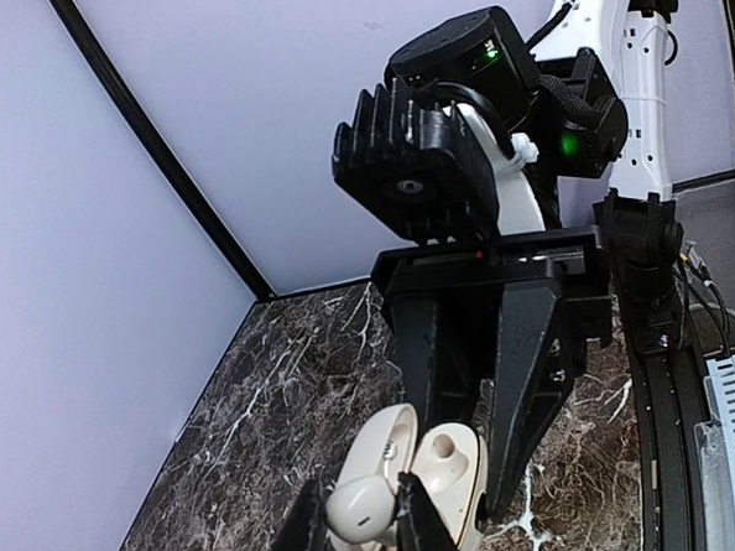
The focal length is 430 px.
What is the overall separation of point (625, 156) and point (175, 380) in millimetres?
796

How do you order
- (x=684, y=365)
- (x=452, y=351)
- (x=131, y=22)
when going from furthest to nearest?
(x=131, y=22) > (x=684, y=365) > (x=452, y=351)

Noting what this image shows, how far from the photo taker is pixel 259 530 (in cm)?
46.0

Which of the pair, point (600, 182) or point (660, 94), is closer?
point (660, 94)

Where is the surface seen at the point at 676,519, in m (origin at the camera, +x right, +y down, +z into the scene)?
(0.272, 0.214, 0.261)

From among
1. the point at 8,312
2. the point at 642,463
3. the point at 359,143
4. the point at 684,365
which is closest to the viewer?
the point at 359,143

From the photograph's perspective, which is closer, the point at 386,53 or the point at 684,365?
the point at 684,365

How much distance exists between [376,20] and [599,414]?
577 mm

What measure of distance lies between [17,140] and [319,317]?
635 mm

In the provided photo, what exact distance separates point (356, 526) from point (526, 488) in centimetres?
36.2

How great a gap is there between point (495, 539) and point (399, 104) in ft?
1.30

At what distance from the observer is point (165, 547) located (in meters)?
0.49

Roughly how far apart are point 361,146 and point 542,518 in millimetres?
386

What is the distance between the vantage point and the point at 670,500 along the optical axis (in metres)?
0.28

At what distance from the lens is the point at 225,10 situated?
569 mm

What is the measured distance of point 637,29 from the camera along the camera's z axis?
0.30 m

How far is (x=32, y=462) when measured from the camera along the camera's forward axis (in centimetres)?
46.1

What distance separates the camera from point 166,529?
515mm

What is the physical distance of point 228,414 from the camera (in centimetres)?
66.9

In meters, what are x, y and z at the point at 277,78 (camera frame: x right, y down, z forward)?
(-0.146, -0.323, 0.636)

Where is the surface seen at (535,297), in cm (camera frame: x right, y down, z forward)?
(5.7, 0.8, 13.6)

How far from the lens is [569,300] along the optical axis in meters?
0.15

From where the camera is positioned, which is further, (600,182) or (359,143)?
(600,182)
